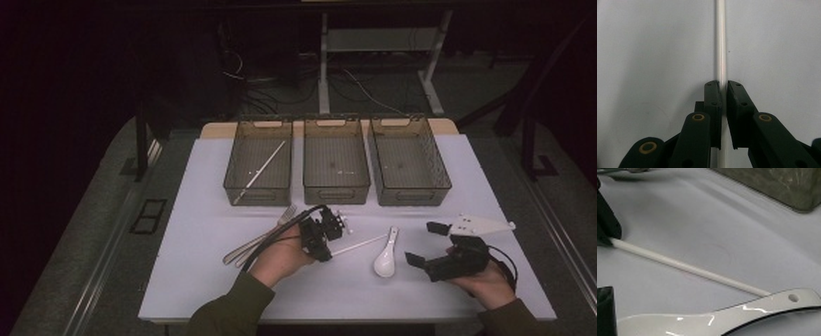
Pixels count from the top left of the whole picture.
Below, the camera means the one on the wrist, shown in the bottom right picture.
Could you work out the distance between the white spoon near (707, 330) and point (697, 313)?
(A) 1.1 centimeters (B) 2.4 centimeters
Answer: B
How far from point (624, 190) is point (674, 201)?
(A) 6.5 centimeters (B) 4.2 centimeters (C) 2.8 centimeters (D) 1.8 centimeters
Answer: A
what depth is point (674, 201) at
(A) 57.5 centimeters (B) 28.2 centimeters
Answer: B
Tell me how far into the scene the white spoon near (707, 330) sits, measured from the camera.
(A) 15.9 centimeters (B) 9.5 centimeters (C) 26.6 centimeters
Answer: A
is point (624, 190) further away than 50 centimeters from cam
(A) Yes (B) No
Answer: B
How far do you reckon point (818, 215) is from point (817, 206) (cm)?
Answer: 1.3 centimeters
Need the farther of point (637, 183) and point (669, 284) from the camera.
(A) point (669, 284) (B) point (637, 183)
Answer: B
